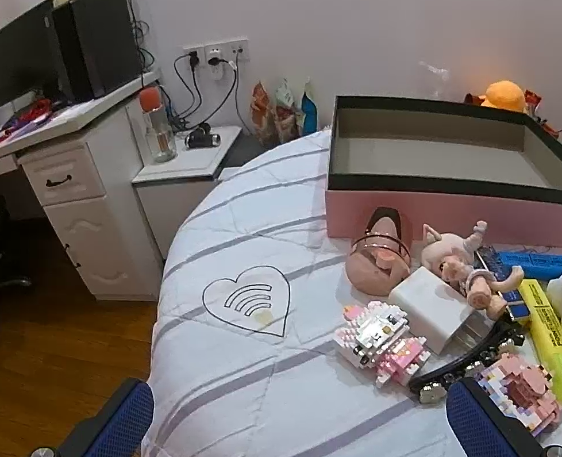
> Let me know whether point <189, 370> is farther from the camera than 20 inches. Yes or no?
No.
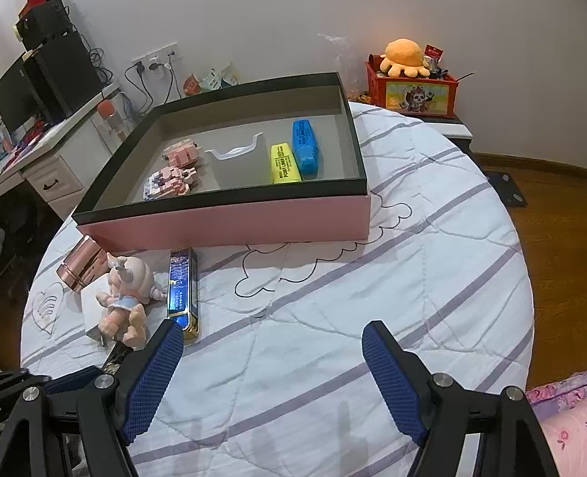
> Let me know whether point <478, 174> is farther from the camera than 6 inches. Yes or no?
Yes.
